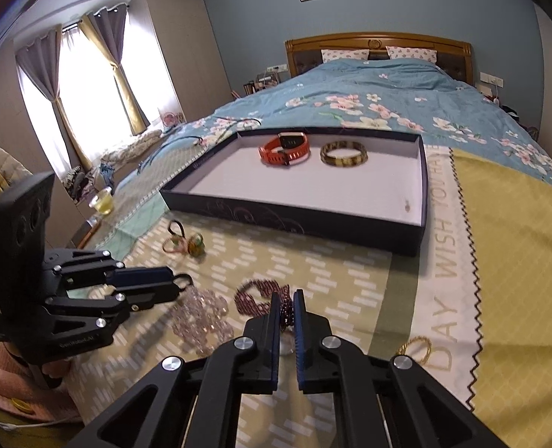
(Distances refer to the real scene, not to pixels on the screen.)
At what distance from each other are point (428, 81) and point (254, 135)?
153.6 centimetres

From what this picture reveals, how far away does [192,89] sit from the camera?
219.3cm

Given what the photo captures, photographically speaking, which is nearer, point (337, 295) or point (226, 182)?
point (337, 295)

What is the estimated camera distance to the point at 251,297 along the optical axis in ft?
0.53

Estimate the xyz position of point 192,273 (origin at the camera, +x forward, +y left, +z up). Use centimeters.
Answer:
(19.5, 7.6, -4.3)

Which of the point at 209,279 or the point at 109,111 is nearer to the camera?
the point at 209,279

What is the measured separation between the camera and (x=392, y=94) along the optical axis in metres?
0.82

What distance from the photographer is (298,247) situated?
19.0cm

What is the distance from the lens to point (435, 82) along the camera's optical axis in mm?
1084

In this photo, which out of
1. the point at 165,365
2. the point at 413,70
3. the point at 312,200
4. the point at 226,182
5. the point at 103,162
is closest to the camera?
the point at 165,365

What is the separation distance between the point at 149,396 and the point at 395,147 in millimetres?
336

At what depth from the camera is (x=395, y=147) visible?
26.8 cm

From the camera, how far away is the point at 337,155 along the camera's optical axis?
0.29m

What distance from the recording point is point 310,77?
1.46 meters

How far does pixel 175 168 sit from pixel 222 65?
111.79 inches

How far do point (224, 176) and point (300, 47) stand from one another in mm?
2315

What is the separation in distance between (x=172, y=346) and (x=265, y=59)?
2.83 metres

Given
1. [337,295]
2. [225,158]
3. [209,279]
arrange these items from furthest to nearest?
[225,158] > [209,279] > [337,295]

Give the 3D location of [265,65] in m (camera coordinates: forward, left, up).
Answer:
(2.217, 0.134, 1.848)

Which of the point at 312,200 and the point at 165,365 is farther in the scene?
the point at 312,200

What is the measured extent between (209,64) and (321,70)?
154.2 cm

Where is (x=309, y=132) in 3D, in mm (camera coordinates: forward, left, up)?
(326, -49, 139)

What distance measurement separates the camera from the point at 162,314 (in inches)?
6.57
